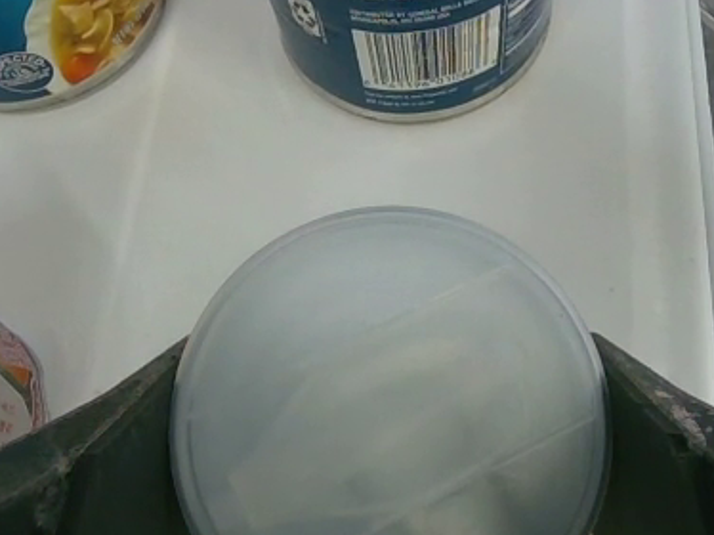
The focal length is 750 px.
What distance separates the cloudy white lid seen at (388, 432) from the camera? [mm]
Approximately 111 mm.
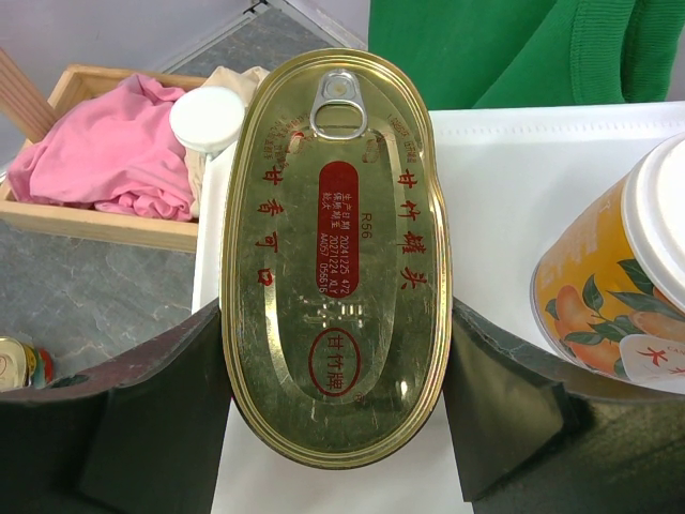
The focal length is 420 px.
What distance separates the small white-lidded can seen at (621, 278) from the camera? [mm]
Approximately 120 mm.
